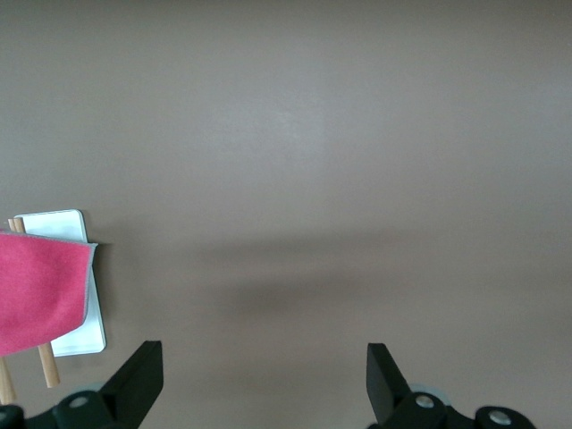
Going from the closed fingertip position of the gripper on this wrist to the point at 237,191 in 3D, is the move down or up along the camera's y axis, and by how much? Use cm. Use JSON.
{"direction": "up", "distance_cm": 10.4}

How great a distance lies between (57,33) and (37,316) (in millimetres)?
409

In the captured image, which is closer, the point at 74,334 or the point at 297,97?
the point at 297,97

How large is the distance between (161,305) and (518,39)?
691 millimetres

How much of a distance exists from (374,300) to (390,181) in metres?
0.20

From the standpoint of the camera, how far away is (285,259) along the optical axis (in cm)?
55.8

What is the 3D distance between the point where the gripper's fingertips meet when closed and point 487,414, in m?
0.10

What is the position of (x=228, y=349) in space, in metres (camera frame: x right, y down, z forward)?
(-0.101, 0.221, 0.580)

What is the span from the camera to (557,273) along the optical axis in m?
0.56

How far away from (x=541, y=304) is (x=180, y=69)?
27.14 inches

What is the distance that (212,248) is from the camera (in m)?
0.56

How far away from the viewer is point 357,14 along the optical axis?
50.7 cm

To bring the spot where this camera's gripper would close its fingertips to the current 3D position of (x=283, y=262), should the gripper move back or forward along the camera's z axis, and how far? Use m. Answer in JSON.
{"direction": "forward", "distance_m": 0.394}

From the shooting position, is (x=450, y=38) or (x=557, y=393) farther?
(x=557, y=393)

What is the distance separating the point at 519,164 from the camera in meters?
0.54

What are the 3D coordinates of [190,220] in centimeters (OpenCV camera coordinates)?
(-15.5, 0.3, 54.9)

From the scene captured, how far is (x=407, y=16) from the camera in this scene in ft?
1.67

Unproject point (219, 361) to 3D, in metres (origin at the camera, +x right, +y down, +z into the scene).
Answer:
(-0.117, 0.242, 0.583)

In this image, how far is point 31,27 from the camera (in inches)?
20.07

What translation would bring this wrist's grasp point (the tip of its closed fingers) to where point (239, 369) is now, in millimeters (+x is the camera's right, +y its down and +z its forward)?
(-72, 194, 420)

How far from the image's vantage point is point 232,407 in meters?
0.59

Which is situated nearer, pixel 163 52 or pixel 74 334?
pixel 163 52

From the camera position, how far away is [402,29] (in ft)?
1.67

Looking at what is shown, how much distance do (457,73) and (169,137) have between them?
44.8cm

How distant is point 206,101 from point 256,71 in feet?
0.29
